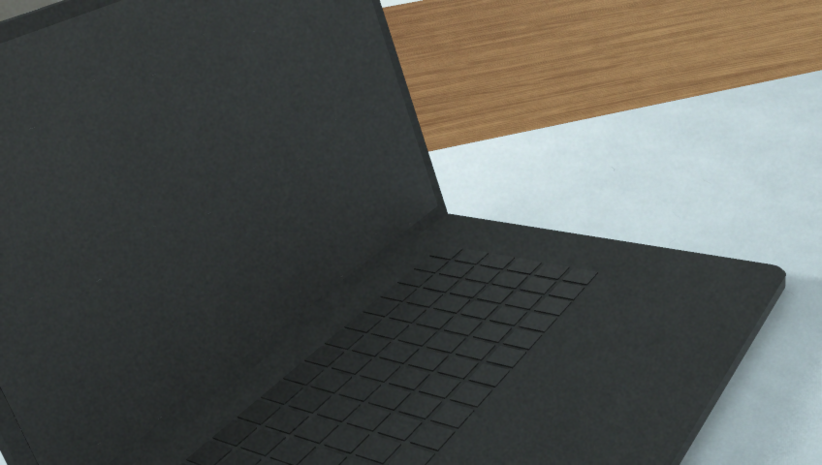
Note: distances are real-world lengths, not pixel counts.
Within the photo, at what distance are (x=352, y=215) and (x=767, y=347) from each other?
10.15 inches

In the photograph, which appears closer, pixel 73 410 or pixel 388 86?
pixel 73 410

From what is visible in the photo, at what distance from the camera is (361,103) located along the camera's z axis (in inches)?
26.35

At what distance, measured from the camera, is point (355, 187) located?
66.0cm

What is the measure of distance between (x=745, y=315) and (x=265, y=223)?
272 mm

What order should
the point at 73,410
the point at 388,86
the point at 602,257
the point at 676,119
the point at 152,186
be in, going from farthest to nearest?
the point at 676,119
the point at 388,86
the point at 602,257
the point at 152,186
the point at 73,410

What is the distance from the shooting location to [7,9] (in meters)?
2.525

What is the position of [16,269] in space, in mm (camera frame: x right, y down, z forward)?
(-178, 17, 472)

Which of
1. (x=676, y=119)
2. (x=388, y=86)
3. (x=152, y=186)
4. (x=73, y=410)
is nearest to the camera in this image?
(x=73, y=410)

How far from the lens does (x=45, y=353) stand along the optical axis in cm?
48.1

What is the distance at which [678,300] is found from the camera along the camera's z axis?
0.593 meters

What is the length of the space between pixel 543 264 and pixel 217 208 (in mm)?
208

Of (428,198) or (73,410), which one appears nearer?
(73,410)

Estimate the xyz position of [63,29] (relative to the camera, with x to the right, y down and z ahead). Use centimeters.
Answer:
(-16.6, -9.7, 49.9)

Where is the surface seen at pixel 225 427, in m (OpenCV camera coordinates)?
(-0.095, 0.100, 0.533)

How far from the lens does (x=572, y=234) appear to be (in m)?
0.683

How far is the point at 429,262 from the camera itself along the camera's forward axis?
0.670 m

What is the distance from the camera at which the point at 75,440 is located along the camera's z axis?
491 millimetres

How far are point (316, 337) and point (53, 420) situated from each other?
0.546 feet

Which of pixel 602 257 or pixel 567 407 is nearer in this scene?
pixel 567 407

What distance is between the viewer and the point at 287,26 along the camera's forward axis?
0.620 metres

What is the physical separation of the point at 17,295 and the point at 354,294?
0.225 meters

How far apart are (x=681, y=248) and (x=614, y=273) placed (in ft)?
0.228
